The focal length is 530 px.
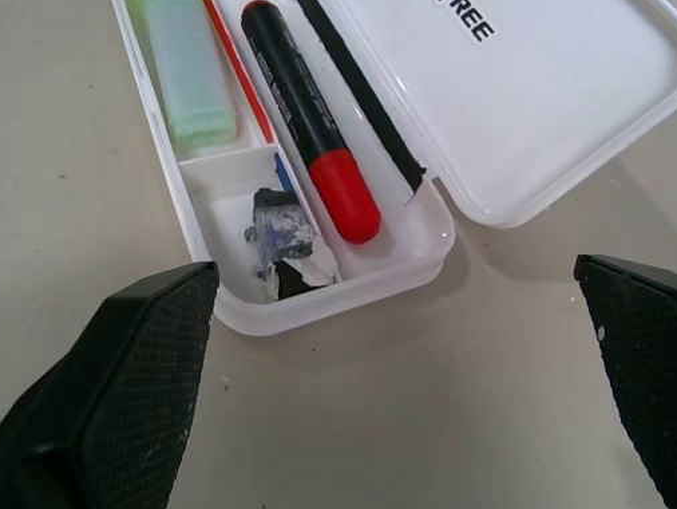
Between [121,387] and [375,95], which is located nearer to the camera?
[121,387]

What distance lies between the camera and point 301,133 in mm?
209

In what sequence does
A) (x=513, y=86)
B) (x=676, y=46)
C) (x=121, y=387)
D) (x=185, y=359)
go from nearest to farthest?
(x=121, y=387)
(x=185, y=359)
(x=676, y=46)
(x=513, y=86)

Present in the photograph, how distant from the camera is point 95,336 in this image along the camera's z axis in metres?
0.069

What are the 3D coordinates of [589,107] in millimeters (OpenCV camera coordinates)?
(83, -48, 169)

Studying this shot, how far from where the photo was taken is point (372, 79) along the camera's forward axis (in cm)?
24.3

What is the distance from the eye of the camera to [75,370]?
6.5 centimetres

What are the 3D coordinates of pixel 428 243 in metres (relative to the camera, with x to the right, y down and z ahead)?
(0.035, -0.004, 0.202)

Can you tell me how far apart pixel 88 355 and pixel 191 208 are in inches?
4.81

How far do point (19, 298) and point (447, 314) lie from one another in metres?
0.142

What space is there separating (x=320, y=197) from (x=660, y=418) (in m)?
0.146

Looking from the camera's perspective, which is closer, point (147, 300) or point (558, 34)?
point (147, 300)

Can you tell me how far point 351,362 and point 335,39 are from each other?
16.3cm

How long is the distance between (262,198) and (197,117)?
50mm

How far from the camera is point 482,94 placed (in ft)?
0.674

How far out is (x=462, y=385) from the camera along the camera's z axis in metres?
0.174

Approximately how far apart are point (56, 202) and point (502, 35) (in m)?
0.180

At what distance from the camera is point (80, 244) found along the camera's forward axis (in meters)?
0.185

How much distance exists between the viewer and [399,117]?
0.231 m

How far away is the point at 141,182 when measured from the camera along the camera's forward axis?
0.203 m

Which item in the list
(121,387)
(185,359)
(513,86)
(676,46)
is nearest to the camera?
(121,387)

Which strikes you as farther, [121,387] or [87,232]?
[87,232]

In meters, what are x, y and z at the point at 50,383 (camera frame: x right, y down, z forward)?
(-0.034, 0.015, 0.064)
